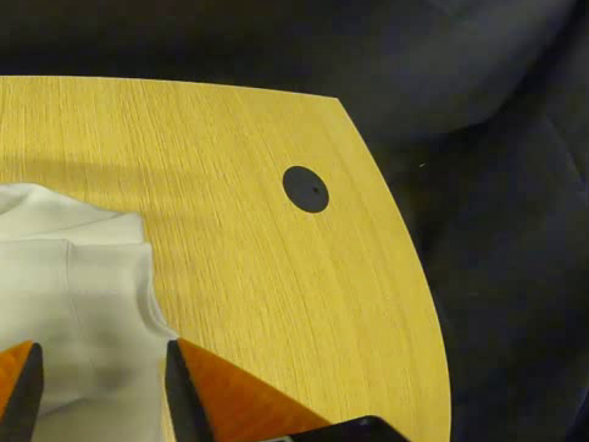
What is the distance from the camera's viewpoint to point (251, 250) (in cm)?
36.5

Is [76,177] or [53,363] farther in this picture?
[76,177]

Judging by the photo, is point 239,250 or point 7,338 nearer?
point 7,338

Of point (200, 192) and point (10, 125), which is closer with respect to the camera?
point (10, 125)

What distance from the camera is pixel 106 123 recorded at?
31.6cm

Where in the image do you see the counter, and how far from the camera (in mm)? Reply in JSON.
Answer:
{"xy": [117, 133], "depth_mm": 320}

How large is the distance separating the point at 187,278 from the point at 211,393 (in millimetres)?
211

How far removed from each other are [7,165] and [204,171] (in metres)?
0.185

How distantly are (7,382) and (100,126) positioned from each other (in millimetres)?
290

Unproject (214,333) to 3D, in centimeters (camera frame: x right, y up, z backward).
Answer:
(-5.9, -10.3, -30.0)

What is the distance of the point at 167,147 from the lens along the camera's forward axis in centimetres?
35.2

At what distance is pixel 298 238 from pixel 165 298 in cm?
17.0

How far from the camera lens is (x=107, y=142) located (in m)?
0.311

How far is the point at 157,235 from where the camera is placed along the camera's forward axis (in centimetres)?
30.7

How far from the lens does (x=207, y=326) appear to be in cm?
30.0

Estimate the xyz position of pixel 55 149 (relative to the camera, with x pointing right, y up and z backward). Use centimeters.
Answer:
(-19.6, 6.9, -27.4)

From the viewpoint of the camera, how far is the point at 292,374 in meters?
0.337

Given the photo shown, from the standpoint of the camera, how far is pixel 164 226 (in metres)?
0.315
